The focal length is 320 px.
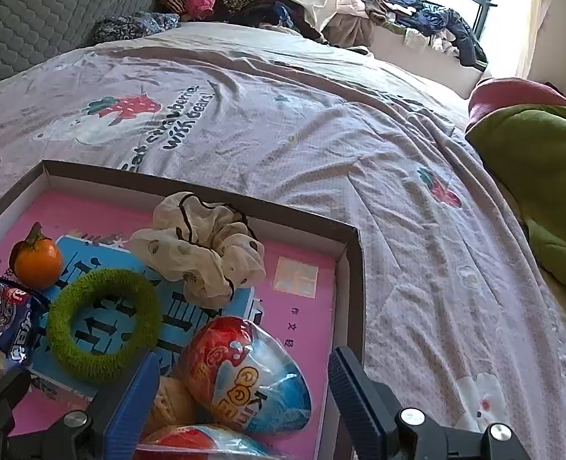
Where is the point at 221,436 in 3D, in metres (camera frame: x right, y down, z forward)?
(-0.023, 0.082, 0.108)

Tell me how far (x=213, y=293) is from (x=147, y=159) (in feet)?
0.70

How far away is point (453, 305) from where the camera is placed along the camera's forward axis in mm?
252

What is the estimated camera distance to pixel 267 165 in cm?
34.6

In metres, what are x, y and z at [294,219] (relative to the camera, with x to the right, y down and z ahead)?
(0.009, -0.008, 0.256)

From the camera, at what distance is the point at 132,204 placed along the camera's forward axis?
0.844ft

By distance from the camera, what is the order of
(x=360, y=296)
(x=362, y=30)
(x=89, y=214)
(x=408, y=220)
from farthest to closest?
(x=362, y=30) → (x=408, y=220) → (x=89, y=214) → (x=360, y=296)

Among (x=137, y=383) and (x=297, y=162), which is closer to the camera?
(x=137, y=383)

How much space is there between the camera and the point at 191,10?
1250mm

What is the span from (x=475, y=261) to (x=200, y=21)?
1573 millimetres

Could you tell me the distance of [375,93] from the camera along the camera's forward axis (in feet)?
2.23

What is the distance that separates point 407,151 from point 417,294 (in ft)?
0.85

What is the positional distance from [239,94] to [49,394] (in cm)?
46.6

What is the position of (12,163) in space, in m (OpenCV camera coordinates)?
(-0.307, -0.091, 0.272)

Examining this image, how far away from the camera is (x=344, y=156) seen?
1.276ft

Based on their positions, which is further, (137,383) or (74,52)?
(74,52)

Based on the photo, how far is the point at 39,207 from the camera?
234mm

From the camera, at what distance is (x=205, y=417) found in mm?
134

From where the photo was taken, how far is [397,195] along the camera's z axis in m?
0.36

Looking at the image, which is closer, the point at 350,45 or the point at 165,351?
the point at 165,351

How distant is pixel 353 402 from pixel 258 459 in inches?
2.03

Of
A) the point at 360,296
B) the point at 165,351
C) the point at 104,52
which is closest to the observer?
the point at 165,351

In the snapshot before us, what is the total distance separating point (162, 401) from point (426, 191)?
36.2cm
